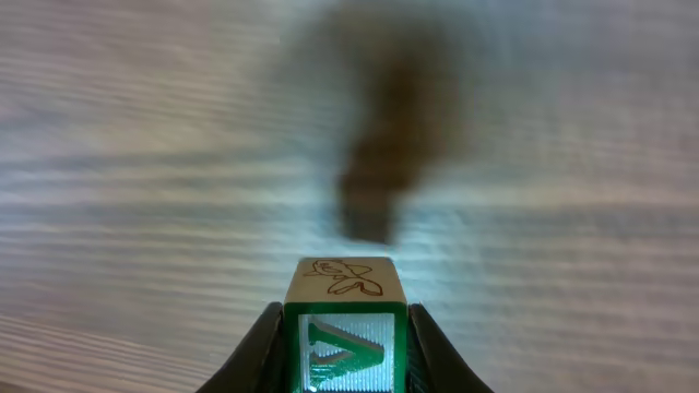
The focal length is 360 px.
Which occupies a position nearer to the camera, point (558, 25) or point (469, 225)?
point (558, 25)

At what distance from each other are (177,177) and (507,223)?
0.402 ft

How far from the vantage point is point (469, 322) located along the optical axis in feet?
0.470

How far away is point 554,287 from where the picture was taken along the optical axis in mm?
130

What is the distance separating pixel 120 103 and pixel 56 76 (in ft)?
0.082

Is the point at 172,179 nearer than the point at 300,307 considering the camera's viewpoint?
No

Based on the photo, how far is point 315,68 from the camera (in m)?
0.110

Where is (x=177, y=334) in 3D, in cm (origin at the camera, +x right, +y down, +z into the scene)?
(-8.4, 7.0, 17.5)

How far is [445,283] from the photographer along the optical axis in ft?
0.449

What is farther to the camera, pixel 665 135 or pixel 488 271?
pixel 488 271

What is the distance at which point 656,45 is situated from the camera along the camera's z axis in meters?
0.094

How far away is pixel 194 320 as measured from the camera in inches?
6.64

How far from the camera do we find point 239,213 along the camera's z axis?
0.453 feet

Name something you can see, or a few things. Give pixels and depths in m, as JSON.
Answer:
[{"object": "teal block", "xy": [344, 352], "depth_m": 0.086}]

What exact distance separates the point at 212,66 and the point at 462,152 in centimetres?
8.6

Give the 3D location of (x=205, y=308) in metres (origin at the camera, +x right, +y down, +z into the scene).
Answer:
(-0.065, 0.053, 0.164)

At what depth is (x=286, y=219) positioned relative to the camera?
0.446 ft

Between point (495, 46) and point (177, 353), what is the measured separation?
19.7 cm
